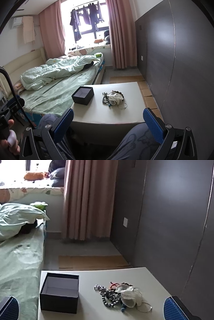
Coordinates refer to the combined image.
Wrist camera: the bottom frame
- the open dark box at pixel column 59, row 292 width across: 11 cm
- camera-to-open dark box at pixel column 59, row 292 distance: 47 cm
